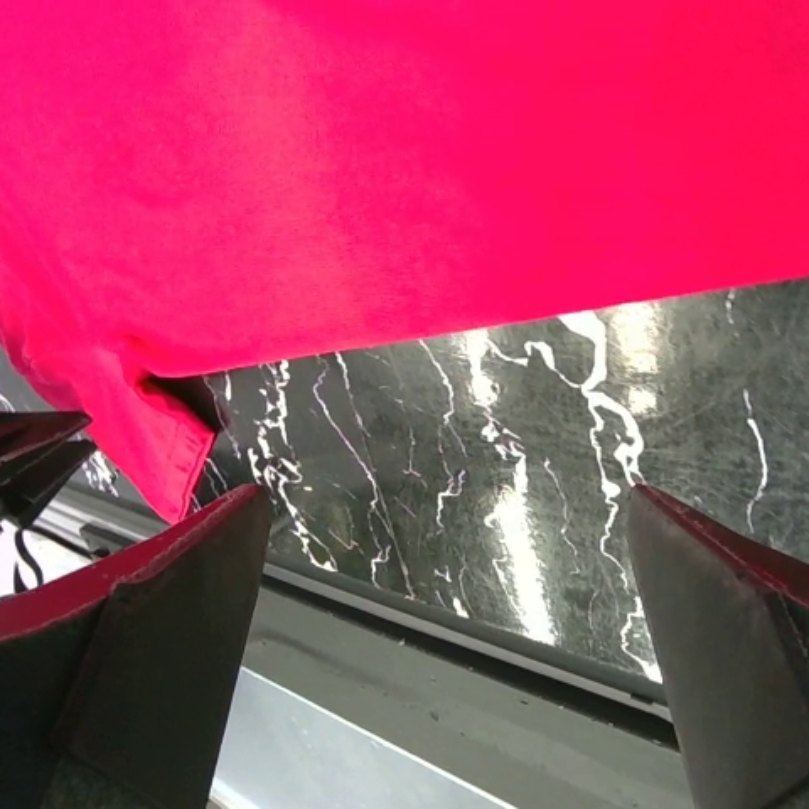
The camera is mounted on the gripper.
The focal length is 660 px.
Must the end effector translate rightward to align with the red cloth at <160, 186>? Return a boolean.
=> False
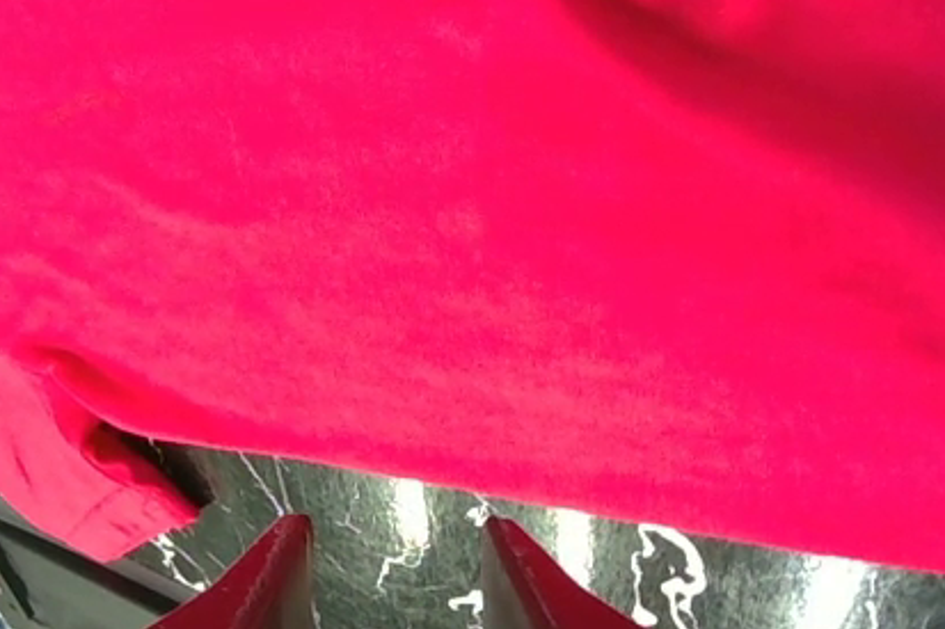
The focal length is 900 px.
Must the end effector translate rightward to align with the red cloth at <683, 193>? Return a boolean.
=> True
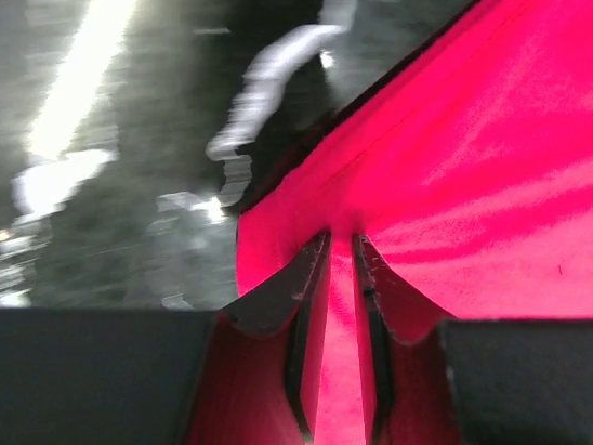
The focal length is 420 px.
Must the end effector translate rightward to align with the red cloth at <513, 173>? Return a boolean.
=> True
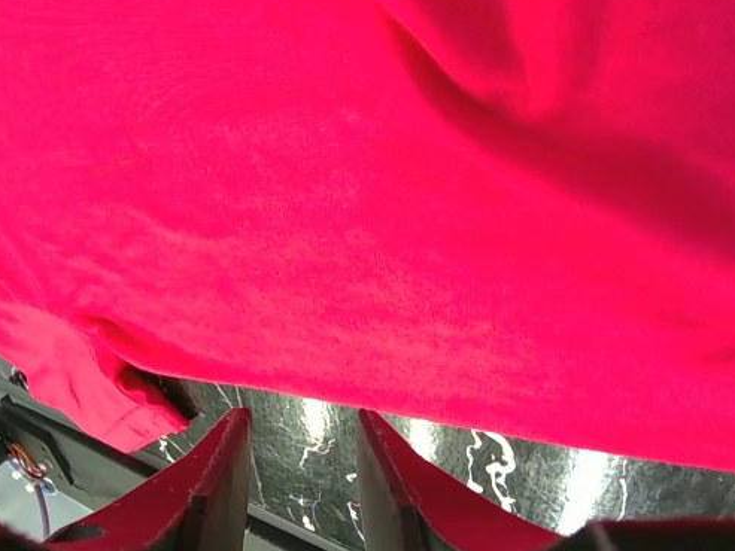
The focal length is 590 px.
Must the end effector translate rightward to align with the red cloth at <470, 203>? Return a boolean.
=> True
